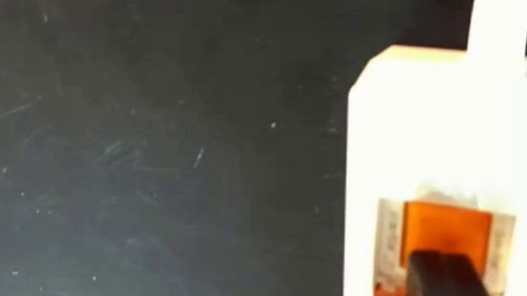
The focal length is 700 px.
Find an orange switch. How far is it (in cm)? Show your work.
Pixel: (448, 225)
Endpoints: (401, 233), (490, 243)
Apparent size = √((490 - 401)² + (243 - 233)²) = 90 px
True size ≈ 2.2 cm
Depth = focal length · true size / apparent size = 700 · 2.2 / 90 = 17.1 cm
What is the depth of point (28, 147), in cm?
25.2
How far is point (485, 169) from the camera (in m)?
0.169
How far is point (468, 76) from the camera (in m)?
0.166
